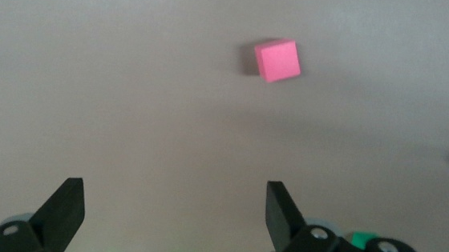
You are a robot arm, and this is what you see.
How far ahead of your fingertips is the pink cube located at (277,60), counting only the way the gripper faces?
about 37.3 cm

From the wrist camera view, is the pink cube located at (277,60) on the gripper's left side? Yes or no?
no

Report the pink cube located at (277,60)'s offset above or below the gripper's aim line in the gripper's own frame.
6.5 cm up

